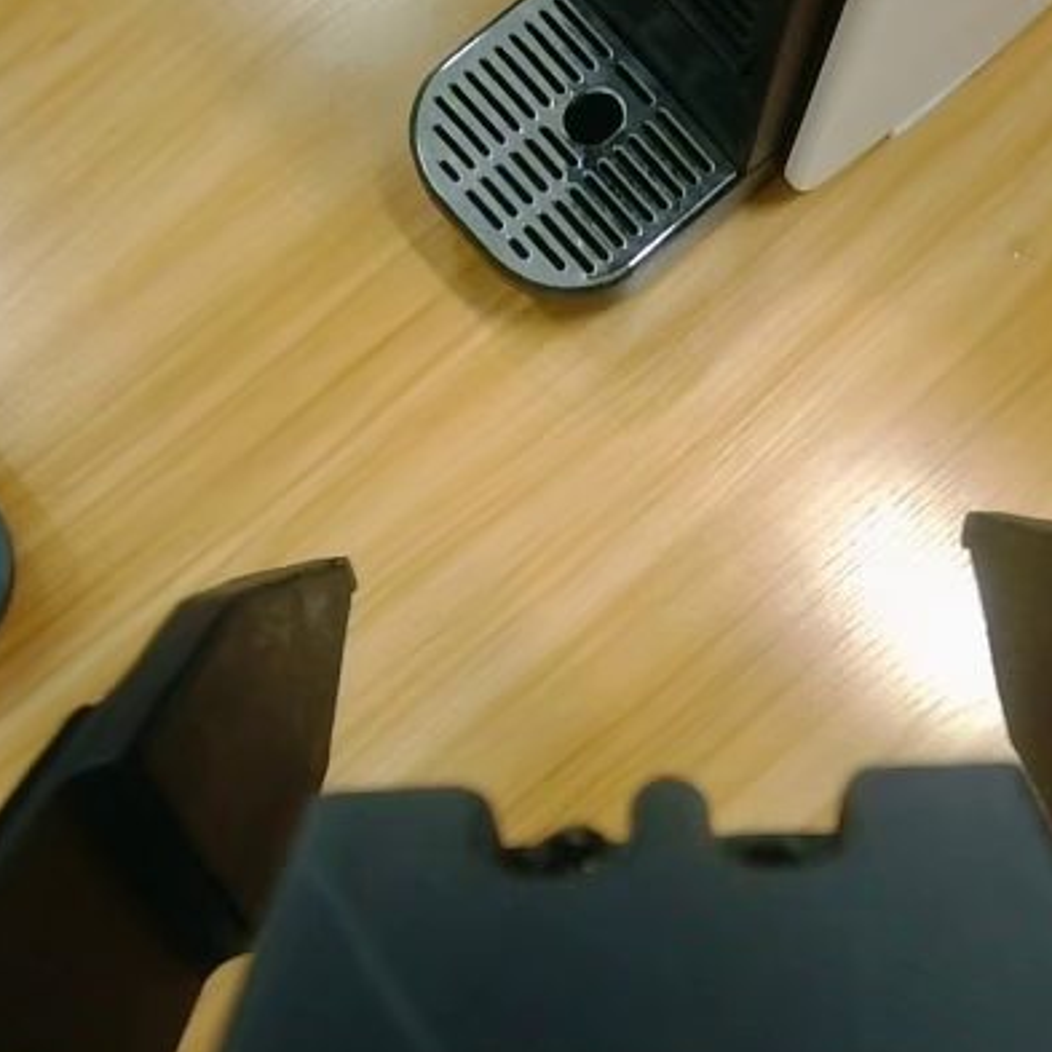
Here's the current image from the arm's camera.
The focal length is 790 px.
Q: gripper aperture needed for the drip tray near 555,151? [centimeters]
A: 8.4 cm.
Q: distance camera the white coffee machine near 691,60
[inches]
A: 8.8 in.
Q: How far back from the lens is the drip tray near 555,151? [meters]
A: 0.240 m.
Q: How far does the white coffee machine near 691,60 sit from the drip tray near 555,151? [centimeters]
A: 4.6 cm.
